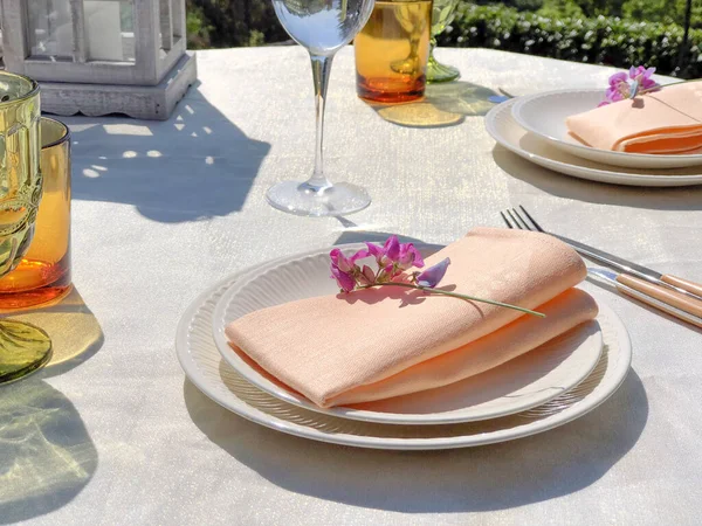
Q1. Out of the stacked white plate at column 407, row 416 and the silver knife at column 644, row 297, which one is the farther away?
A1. the silver knife

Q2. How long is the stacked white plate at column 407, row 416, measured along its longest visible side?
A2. 238 millimeters

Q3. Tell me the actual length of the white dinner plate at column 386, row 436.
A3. 227 millimeters

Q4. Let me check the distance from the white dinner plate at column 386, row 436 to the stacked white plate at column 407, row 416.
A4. 26 millimeters

